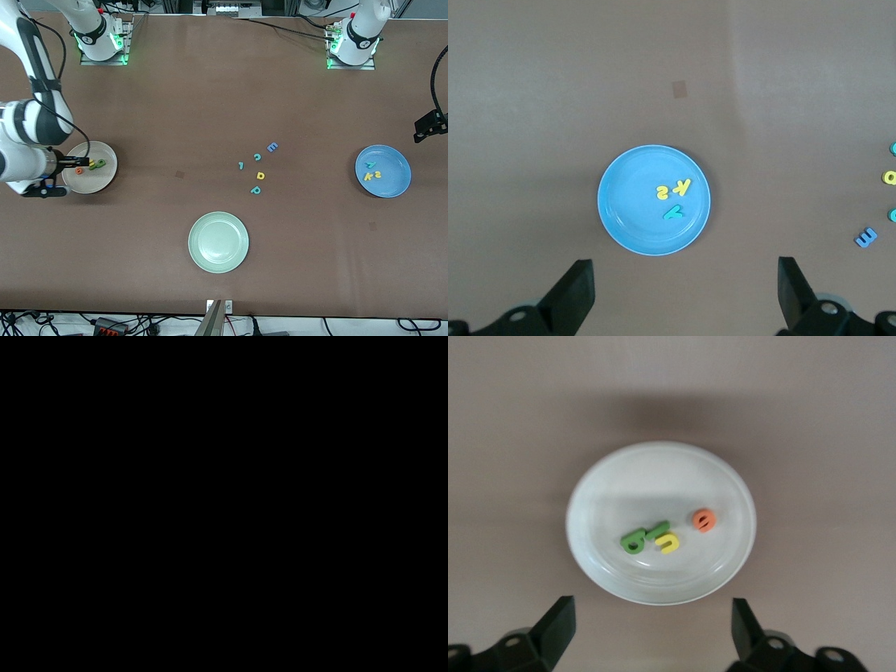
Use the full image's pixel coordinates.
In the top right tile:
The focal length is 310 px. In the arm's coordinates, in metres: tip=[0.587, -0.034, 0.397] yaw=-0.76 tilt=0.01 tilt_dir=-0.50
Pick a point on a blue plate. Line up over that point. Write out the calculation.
Blue plate: at (632, 207)
Spot straight below the gripper: (699, 161)
Offset right in the image ≈ -0.123 m
Offset up in the image ≈ -0.080 m
Image right, in the arm's axes = (cos(yaw), sin(yaw)) = (cos(-0.76), sin(-0.76)) = (0.725, -0.689)
Image up, in the arm's axes = (-sin(yaw), cos(yaw)) = (0.689, 0.725)
Move = offset right · image right + offset up · image up = -0.123 · (0.725, -0.689) + (-0.080) · (0.689, 0.725) = (-0.144, 0.027) m
New position = tip + move = (0.587, -0.034) + (-0.144, 0.027) = (0.443, -0.007) m
Length of the move = √((-0.144)² + 0.027²) = 0.147 m
Already lined up (within 0.02 m)? 0.147 ≥ 0.02, so no
